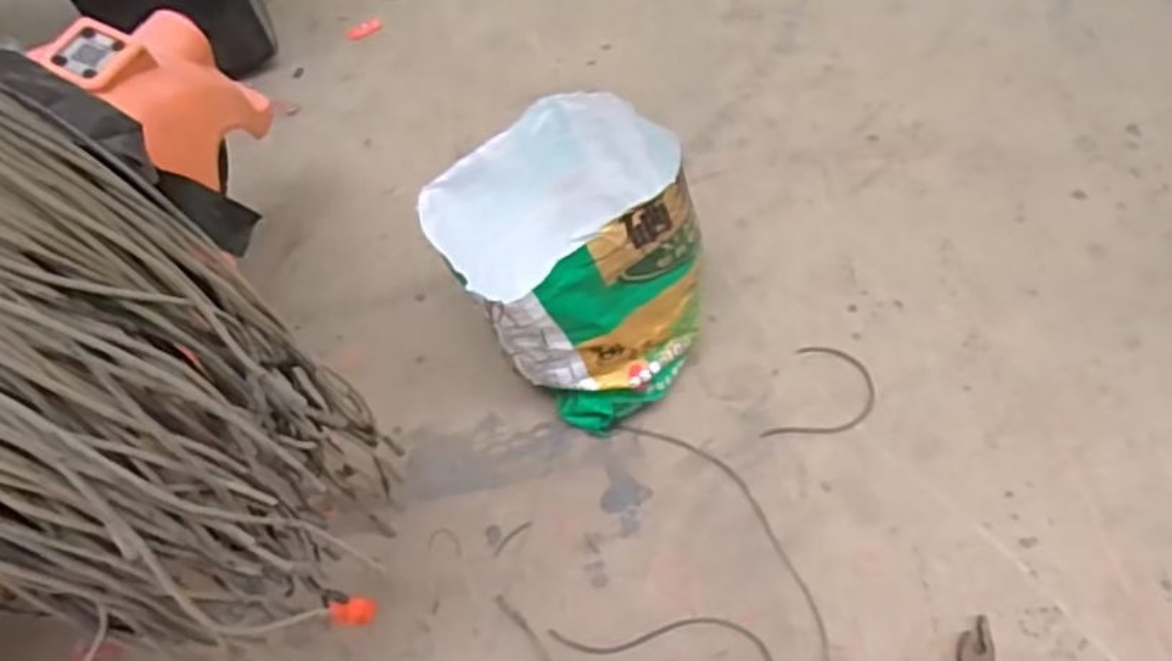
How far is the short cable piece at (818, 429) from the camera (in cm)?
89.7
